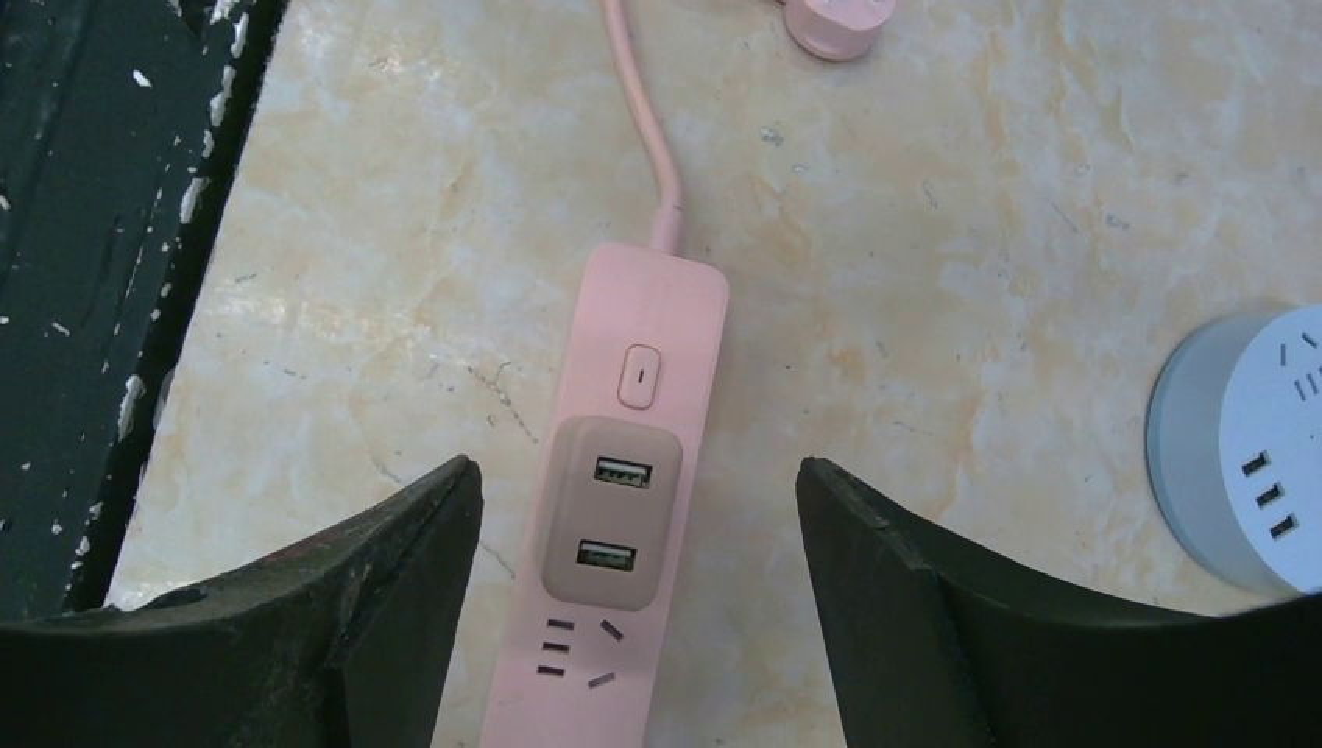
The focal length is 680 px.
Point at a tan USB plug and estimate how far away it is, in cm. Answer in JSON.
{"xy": [618, 458], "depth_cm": 18.0}
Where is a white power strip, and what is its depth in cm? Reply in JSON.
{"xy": [1237, 398], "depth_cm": 23.3}
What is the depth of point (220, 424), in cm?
19.9
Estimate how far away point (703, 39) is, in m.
0.238
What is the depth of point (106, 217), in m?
0.196
